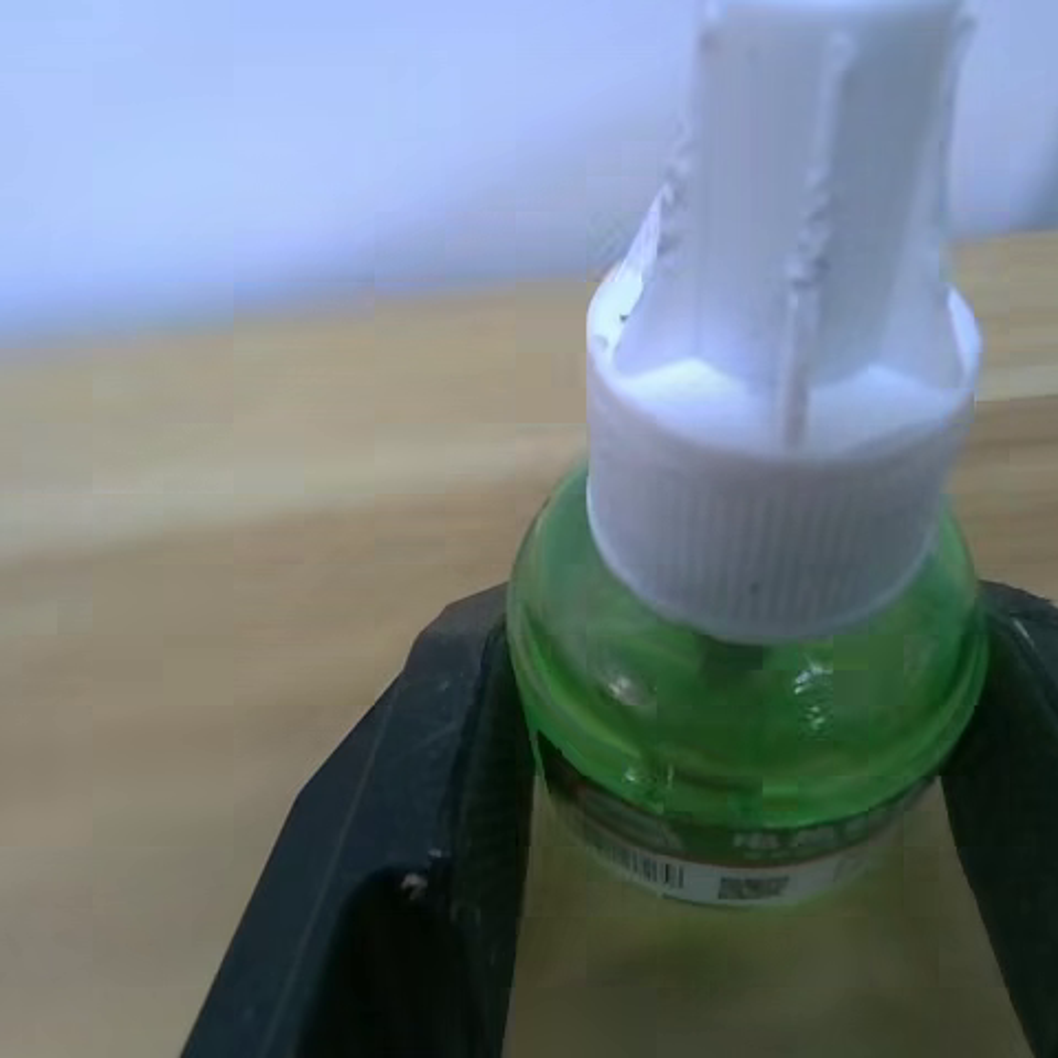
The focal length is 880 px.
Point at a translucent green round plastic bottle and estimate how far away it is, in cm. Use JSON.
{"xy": [732, 772], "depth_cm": 6.6}
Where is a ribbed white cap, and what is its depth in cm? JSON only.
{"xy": [713, 351], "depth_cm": 5.4}
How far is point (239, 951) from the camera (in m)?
0.055
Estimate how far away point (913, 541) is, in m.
0.061
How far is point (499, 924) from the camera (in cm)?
6.8
